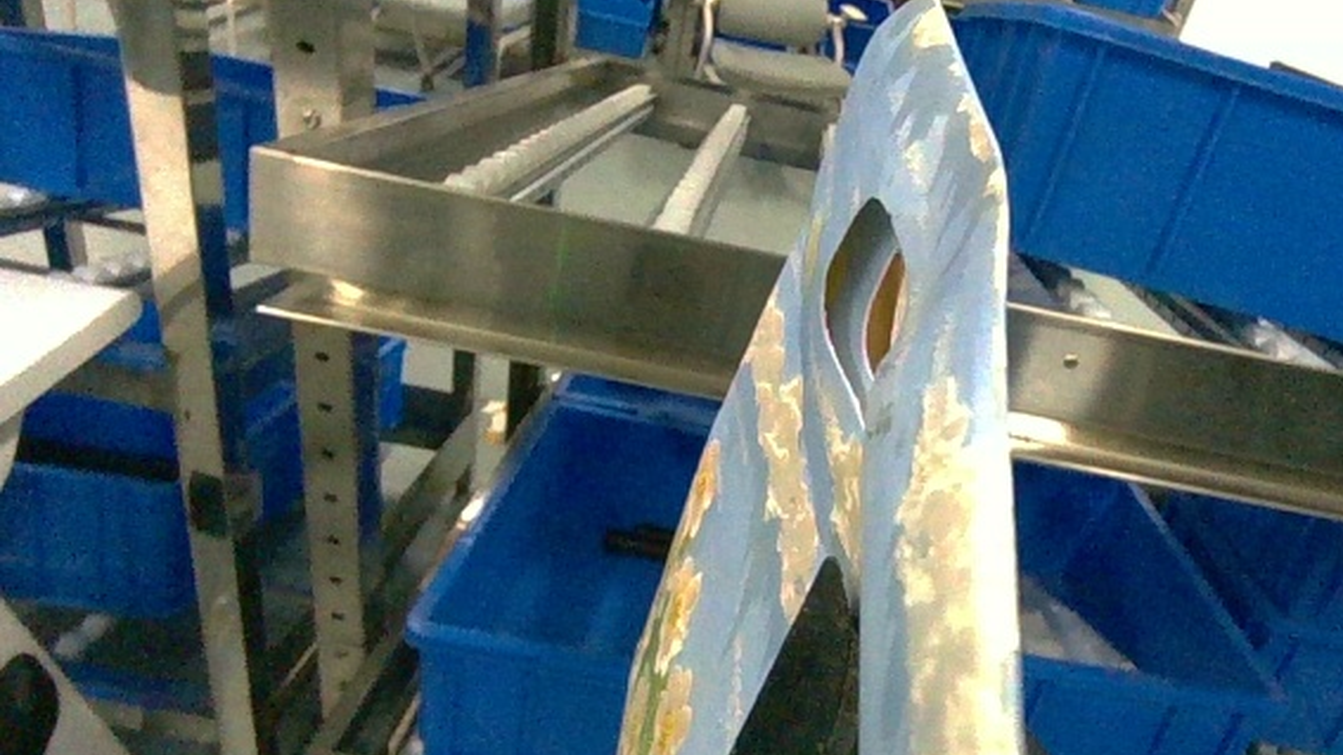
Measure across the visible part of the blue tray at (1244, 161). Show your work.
True span ≈ 17.5 cm
Opposite edges: (1205, 301), (1270, 71)
Apparent span = √((1270 - 1205)² + (301 - 71)²) = 239 px
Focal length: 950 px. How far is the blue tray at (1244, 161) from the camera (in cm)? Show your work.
Distance from the camera = focal length × true span / apparent span = 950 × 17.5 / 239 = 69.6 cm
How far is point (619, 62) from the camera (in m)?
1.405
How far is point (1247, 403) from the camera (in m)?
0.608
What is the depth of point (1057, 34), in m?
0.659
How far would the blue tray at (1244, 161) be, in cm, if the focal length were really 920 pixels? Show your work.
Distance from the camera = focal length × true span / apparent span = 920 × 17.5 / 239 = 67.4 cm
